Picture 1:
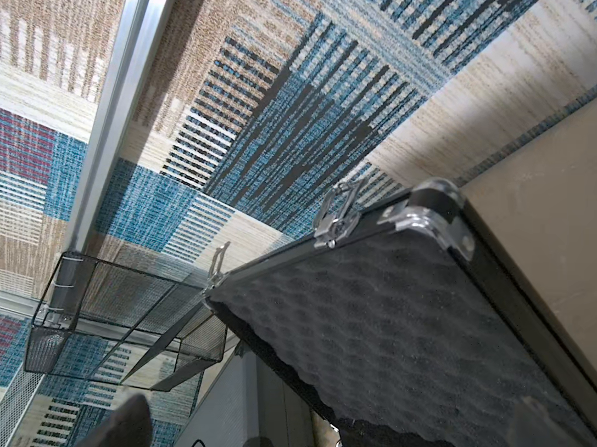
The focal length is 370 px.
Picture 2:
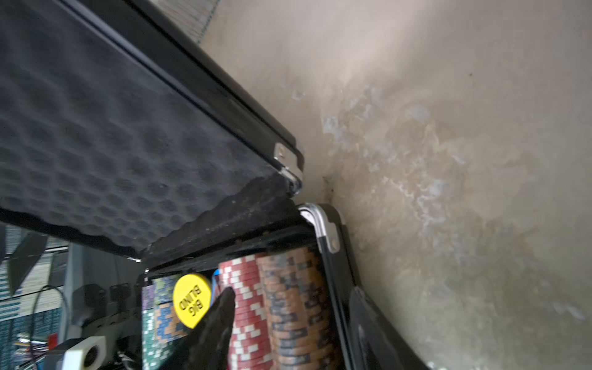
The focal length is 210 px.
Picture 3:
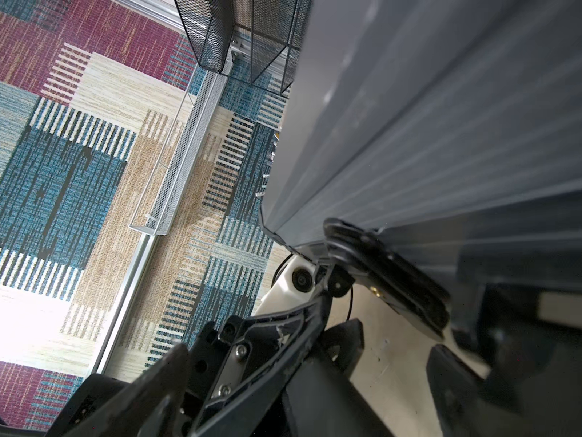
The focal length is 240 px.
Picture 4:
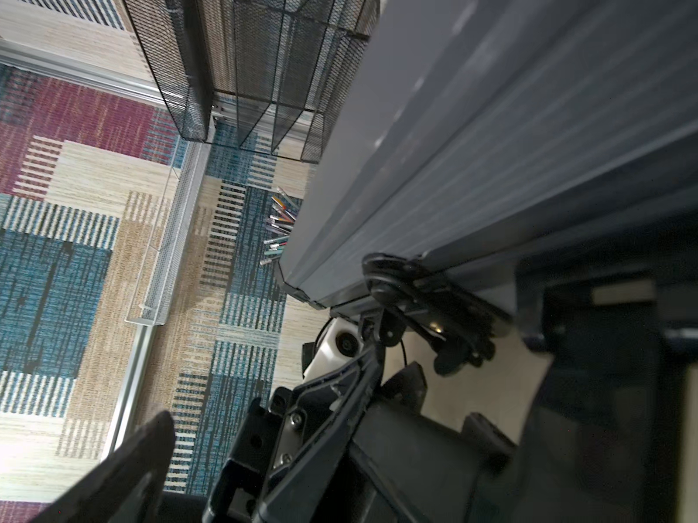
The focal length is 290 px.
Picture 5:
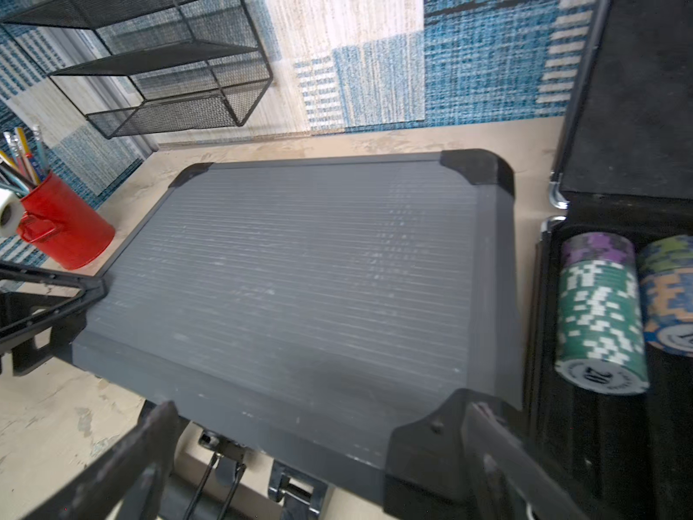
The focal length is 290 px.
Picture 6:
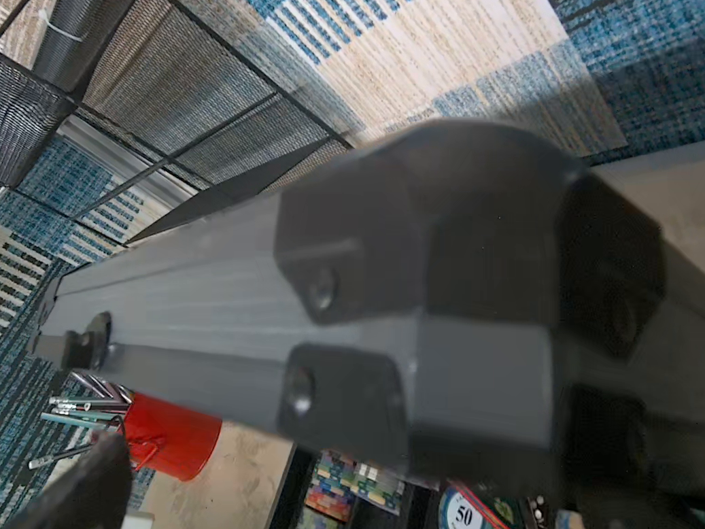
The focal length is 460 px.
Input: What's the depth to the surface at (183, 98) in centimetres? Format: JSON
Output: {"answer_cm": 53.8}
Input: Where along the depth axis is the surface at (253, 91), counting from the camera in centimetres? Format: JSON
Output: {"answer_cm": 47.6}
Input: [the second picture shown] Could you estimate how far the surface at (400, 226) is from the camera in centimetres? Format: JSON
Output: {"answer_cm": 11.5}
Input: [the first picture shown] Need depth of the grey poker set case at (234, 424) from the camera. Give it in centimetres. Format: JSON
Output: {"answer_cm": 50.6}
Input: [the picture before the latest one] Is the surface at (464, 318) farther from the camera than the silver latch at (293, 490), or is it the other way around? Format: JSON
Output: {"answer": "silver latch at (293, 490)"}
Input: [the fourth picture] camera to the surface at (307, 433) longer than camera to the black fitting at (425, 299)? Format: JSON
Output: {"answer": true}
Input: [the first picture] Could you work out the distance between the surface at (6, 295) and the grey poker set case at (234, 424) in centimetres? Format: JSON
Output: {"answer_cm": 74.1}
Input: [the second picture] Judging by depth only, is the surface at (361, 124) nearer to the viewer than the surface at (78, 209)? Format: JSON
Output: {"answer": true}
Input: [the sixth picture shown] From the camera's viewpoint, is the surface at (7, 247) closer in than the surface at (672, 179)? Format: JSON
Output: {"answer": false}
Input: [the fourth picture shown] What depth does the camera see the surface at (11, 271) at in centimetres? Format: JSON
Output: {"answer_cm": 53.5}
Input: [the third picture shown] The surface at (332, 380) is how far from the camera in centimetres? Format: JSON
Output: {"answer_cm": 9.0}
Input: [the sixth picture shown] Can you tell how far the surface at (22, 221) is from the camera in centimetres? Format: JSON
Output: {"answer_cm": 64.5}
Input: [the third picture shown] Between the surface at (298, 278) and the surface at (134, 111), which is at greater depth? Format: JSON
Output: {"answer": "surface at (134, 111)"}
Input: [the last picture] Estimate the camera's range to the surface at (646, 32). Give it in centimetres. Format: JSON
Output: {"answer_cm": 29.0}
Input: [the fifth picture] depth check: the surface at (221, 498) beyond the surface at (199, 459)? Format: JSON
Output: {"answer": false}
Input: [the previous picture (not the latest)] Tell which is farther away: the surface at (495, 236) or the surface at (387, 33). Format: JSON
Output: {"answer": "surface at (387, 33)"}
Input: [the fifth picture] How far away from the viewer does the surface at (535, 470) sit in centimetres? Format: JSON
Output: {"answer_cm": 7.1}
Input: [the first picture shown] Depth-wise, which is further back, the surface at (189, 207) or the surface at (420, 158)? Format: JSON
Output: {"answer": "surface at (189, 207)"}
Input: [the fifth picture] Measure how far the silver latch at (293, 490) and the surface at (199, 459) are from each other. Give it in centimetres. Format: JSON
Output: {"answer_cm": 10.4}
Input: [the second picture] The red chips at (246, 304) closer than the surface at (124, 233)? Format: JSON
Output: {"answer": true}
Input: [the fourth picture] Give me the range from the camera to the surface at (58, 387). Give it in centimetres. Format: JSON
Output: {"answer_cm": 53.5}
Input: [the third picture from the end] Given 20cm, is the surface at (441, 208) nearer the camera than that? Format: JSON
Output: {"answer": true}
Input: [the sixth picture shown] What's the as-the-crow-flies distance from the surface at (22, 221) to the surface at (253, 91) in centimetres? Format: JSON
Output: {"answer_cm": 41.1}
